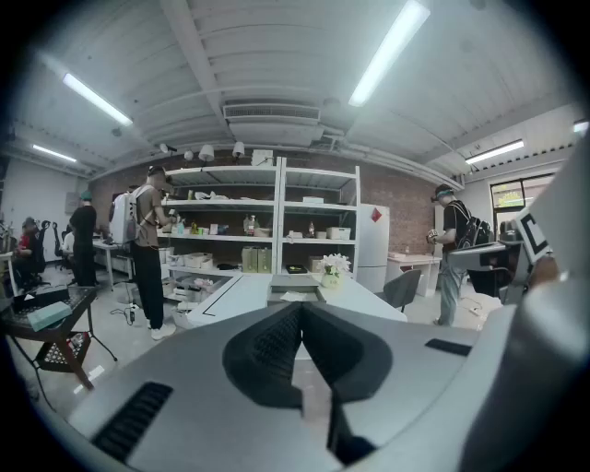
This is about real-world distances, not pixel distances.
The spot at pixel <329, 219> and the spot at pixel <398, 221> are 1.52 m apart.
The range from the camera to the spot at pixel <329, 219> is 2.25 m.
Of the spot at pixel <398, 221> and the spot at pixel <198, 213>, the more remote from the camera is the spot at pixel <398, 221>.
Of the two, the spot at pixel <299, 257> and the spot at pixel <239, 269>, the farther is the spot at pixel <299, 257>.
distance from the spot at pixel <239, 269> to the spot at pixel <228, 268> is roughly 0.15 m
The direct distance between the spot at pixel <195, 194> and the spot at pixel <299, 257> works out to 1.73 m.
